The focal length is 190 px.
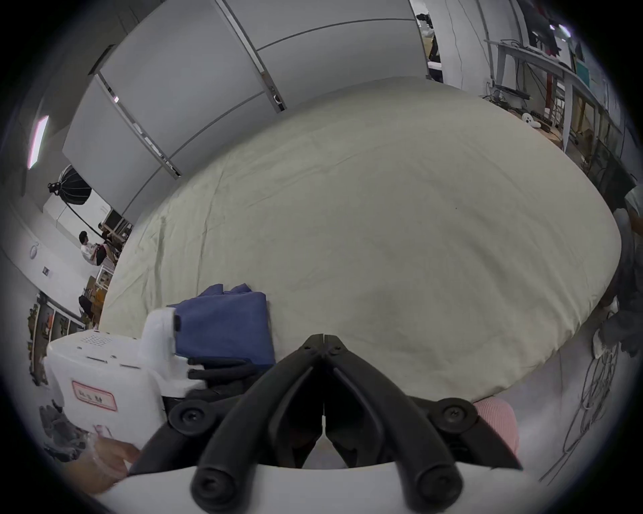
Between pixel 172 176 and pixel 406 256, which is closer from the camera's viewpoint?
pixel 406 256

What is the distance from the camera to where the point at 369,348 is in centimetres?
16.6

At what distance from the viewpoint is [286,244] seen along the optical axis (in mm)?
267

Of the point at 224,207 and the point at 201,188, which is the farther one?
the point at 201,188

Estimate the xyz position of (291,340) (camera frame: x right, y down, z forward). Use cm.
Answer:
(-3.2, 9.1, 19.6)

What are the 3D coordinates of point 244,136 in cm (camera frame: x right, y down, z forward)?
(-35.4, -55.8, 72.0)

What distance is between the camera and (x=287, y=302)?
222mm

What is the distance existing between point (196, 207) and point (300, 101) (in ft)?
3.650

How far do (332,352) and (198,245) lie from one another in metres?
0.396

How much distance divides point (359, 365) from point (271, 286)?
186mm

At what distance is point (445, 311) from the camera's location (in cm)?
15.5

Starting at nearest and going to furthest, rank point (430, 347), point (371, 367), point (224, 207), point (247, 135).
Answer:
1. point (371, 367)
2. point (430, 347)
3. point (224, 207)
4. point (247, 135)

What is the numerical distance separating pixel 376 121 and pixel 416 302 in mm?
432

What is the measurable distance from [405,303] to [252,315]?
0.571ft

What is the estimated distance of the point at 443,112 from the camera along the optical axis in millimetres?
326

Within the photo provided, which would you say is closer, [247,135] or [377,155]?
[377,155]

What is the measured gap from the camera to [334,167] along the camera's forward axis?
1.052 ft

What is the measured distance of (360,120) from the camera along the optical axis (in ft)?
1.314

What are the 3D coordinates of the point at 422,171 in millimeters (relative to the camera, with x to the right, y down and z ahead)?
(156, -134, 249)

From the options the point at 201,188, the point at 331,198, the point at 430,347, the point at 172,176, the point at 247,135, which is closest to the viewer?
the point at 430,347

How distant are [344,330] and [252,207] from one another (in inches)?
11.22

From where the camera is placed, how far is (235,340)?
0.669 ft

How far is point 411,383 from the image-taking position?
5.30 inches
